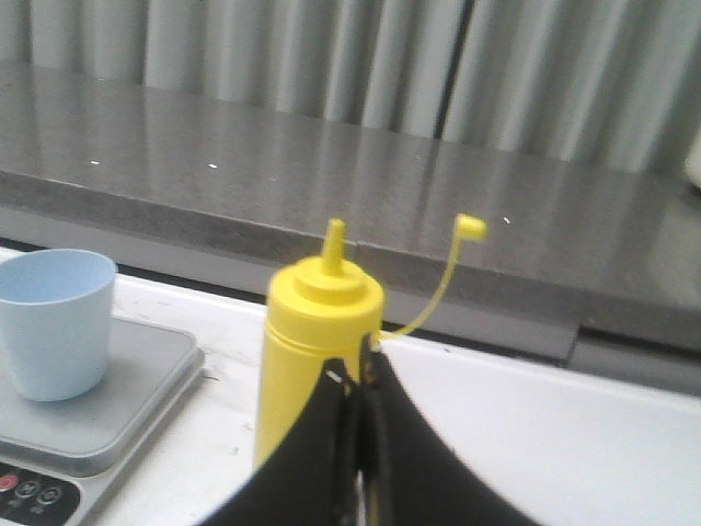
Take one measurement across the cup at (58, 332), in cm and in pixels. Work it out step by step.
Actual size ≈ 10.0 cm
Edges: (58, 249), (58, 400)
Size in pixels = 400 - 249 = 151 px
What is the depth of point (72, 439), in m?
0.33
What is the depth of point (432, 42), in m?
1.01
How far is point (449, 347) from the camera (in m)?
0.54
